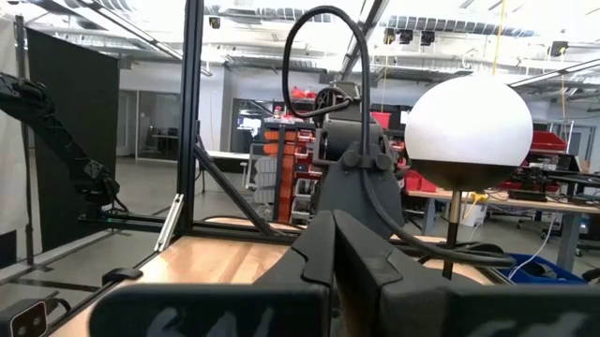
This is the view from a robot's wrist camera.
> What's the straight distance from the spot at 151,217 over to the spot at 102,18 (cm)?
476.2 cm
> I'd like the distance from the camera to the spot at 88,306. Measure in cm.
44.8 cm
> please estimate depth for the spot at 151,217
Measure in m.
0.816 m
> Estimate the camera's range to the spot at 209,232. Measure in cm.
77.4 cm
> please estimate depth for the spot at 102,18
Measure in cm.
424.8 cm
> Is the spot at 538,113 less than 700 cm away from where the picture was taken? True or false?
True
